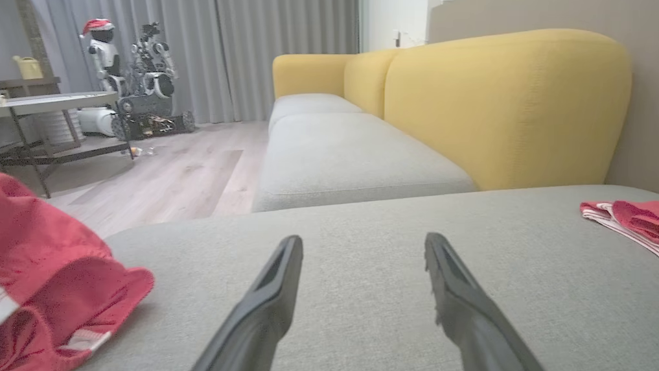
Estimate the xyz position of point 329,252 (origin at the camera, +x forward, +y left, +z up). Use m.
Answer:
(0.396, 0.000, -0.085)

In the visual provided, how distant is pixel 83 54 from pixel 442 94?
3779 millimetres

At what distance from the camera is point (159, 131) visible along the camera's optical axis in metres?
3.137

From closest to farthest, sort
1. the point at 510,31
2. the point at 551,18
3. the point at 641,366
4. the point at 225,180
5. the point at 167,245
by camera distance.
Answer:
the point at 641,366 → the point at 167,245 → the point at 551,18 → the point at 510,31 → the point at 225,180

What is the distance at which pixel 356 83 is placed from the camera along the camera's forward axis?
91.50 inches

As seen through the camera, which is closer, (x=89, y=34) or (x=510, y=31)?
(x=510, y=31)

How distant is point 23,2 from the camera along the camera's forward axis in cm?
268.4

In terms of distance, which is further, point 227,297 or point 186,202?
point 186,202

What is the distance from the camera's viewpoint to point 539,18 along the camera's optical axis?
1.017 metres

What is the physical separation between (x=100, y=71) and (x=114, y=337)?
364.0 cm

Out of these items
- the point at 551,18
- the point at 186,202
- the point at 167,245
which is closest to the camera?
the point at 167,245

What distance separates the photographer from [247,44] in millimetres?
3594

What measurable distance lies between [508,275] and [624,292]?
4.76 inches

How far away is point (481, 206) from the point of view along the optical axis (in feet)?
1.648

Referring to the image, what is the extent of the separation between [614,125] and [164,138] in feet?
10.424

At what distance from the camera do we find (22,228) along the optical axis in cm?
28.6

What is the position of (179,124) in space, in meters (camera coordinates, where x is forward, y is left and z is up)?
(3.242, 1.425, 0.572)

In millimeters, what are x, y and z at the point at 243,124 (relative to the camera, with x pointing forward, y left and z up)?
(3622, 923, 655)

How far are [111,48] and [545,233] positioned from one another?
3880 millimetres

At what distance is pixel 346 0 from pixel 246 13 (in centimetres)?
106.0

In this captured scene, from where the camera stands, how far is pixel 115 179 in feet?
6.408

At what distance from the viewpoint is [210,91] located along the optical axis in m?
3.696

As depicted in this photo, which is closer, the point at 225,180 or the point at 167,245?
the point at 167,245
